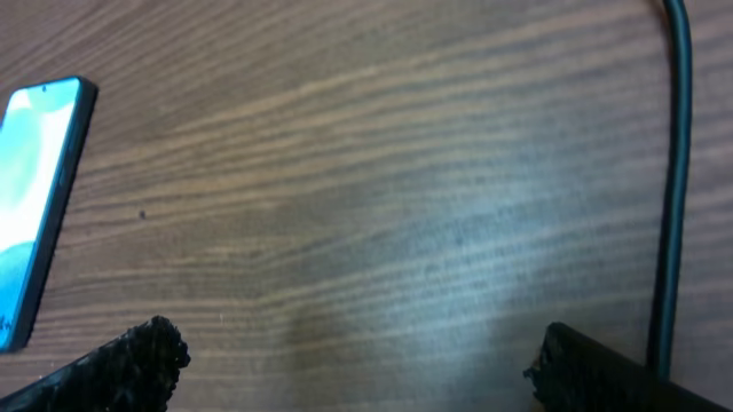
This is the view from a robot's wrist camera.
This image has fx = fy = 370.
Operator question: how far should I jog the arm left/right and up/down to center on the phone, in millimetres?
left 193, then up 27
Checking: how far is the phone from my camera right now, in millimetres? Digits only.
224
